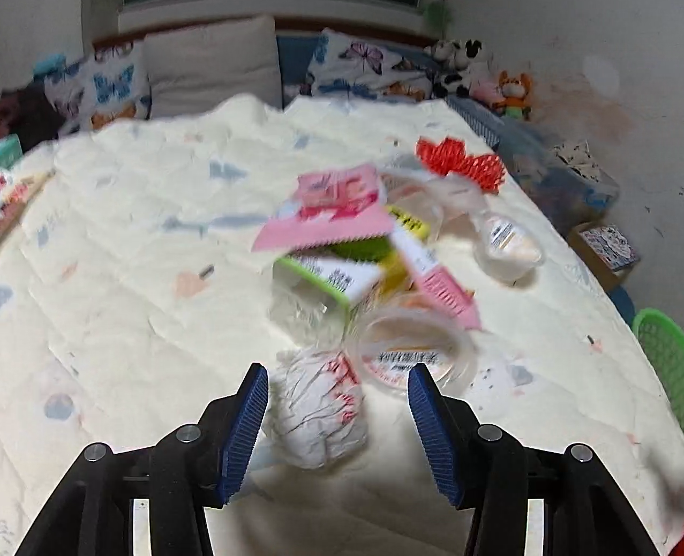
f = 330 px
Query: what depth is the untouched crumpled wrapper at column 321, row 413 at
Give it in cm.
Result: 13
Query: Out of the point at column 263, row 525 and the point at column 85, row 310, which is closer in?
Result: point at column 263, row 525
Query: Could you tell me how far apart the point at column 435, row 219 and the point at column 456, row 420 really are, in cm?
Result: 20
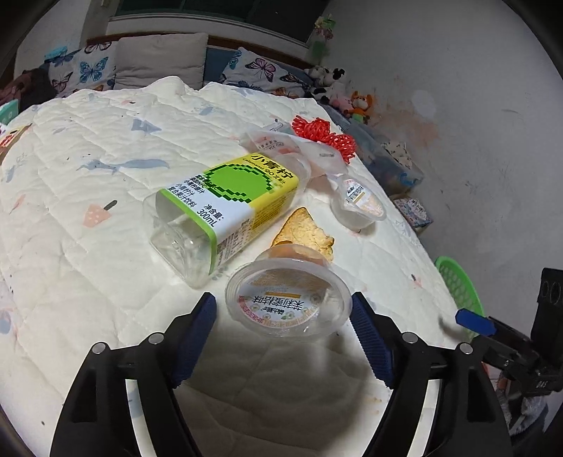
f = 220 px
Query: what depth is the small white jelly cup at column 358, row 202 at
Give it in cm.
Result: 22
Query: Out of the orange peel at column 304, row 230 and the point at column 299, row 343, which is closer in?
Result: point at column 299, row 343
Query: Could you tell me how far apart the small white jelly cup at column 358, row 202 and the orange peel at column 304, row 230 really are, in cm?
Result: 9
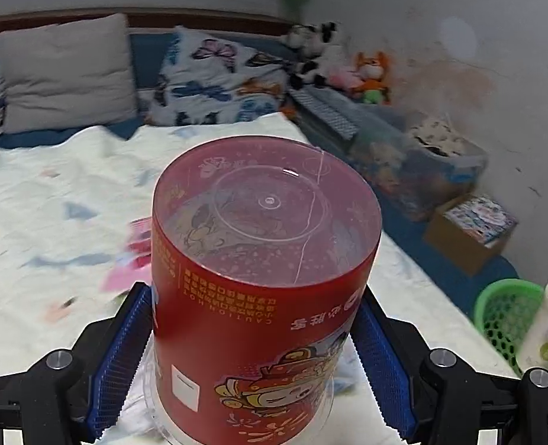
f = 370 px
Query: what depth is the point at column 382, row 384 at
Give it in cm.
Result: 8
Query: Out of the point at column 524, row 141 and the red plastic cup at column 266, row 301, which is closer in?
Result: red plastic cup at column 266, row 301
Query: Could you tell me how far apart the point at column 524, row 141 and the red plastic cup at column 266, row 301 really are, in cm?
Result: 119
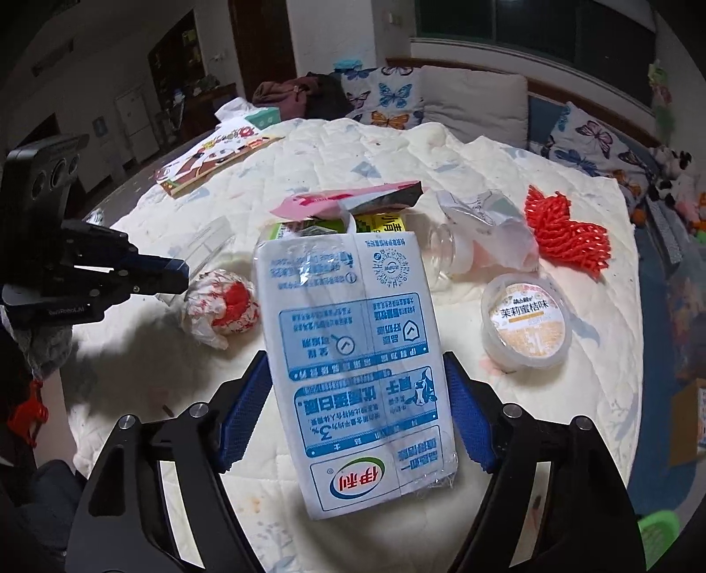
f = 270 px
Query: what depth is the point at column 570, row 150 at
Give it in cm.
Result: 85
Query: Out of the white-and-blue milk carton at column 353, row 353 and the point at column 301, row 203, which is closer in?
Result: white-and-blue milk carton at column 353, row 353
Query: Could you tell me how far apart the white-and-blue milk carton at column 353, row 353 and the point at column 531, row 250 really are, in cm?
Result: 15
